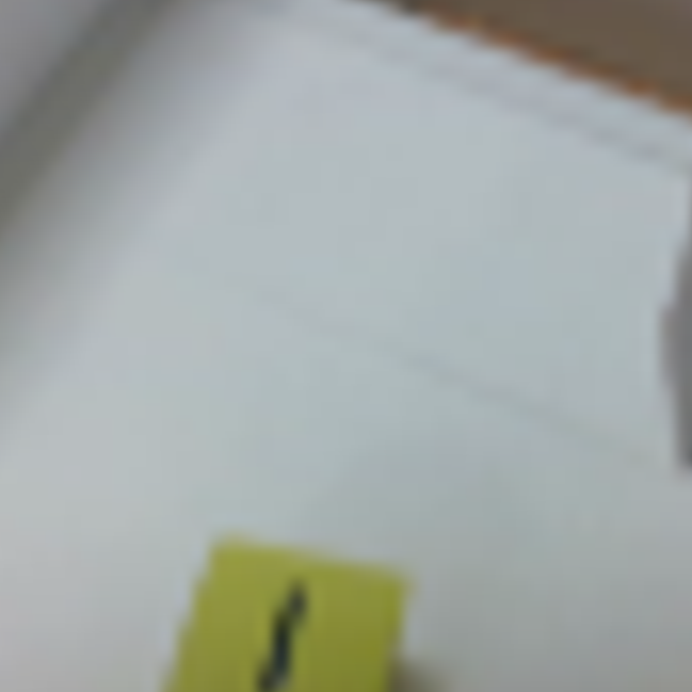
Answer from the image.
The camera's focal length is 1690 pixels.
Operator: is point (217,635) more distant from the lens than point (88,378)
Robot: No.
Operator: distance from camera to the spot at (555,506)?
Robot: Approx. 12.7 inches.
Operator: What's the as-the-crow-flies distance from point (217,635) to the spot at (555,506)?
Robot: Approx. 3.2 inches.
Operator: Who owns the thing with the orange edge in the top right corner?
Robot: Can't tell from the photo.
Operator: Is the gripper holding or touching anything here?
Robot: No gripper can be clearly made out in the photo, so I can't see it holding or touching anything.
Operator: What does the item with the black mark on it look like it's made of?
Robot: It looks like paper or thin card, though the photo is too blurry to be sure.
